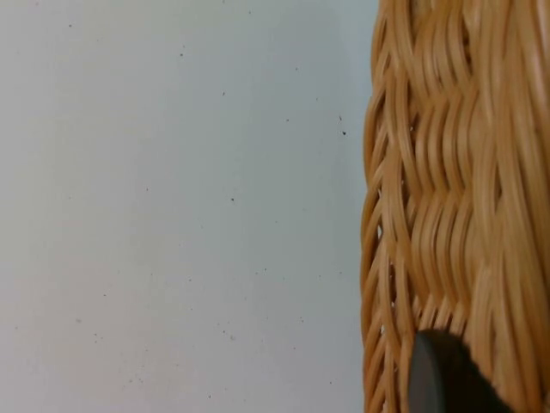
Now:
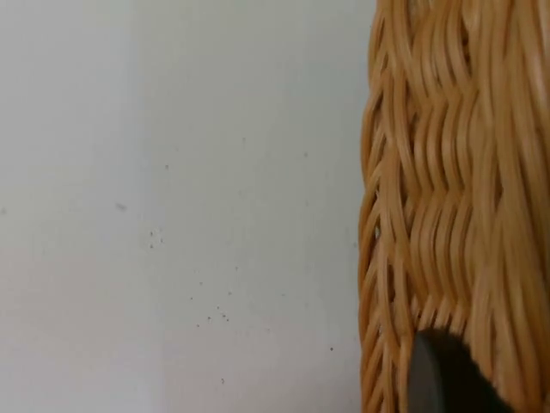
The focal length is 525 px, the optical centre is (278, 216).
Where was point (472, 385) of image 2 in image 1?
on the gripper
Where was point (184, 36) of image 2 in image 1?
[124, 214]
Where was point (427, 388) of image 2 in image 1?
on the gripper
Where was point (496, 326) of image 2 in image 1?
moved
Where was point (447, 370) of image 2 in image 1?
on the gripper
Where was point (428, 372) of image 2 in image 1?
on the gripper
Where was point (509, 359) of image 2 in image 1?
on the gripper
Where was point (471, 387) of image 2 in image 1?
on the gripper
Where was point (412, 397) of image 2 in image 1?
on the gripper
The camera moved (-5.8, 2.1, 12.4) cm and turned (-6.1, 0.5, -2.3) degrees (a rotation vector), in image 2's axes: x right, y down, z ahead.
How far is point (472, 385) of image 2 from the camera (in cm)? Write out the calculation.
Match in image 1: it moves with the camera, so can't triangulate
Depth by eye: about 9.1 cm
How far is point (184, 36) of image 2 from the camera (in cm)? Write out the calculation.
Match in image 1: (124, 214)
Lens distortion: small
Corrected for the turn = (124, 214) rotated by (6.1, -0.5, 2.3) degrees = (119, 151)
Shift in y = 151 - 36 = 115 px
Pixels from centre = 151 - 216 = -65 px
Depth = (focal length * move down - pixels from centre * move ahead) / shift = (525 * 2.1 - (-65) * 12.4) / 115 = (1102.5 - (-806)) / 115 = 1908.5 / 115 = 16.6 cm
